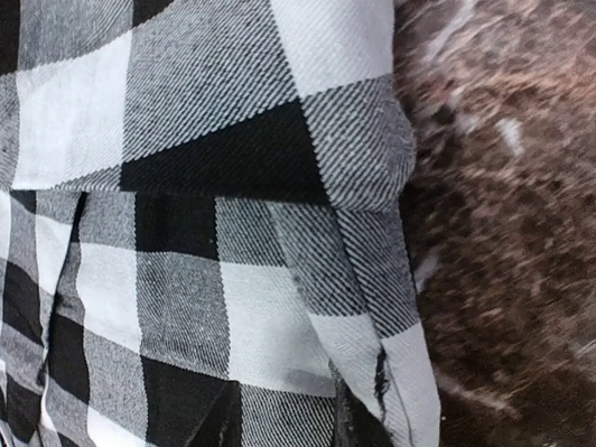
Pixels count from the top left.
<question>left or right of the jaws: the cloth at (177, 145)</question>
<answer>My answer: left.</answer>
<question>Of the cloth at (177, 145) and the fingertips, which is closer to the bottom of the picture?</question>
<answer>The fingertips are nearer the bottom of the picture than the cloth at (177, 145).</answer>
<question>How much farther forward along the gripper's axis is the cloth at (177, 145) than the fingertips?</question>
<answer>I'd say 3 centimeters.</answer>
